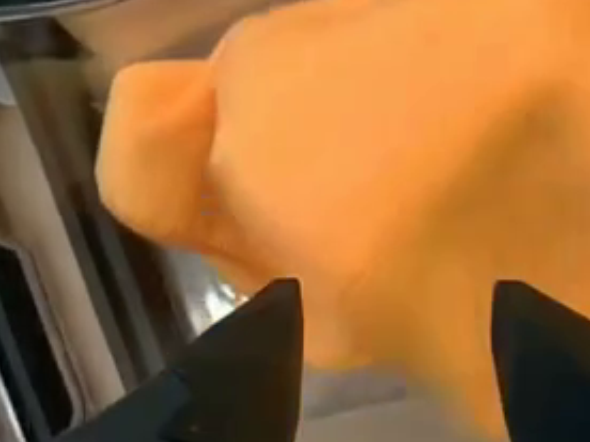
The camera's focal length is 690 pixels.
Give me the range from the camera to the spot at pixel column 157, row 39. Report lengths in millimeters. 270
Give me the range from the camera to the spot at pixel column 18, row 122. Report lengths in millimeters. 281
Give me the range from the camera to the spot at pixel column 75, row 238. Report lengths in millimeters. 278
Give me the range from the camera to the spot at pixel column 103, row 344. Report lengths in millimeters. 285
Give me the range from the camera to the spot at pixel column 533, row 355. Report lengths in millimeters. 85
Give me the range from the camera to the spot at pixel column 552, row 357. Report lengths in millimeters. 80
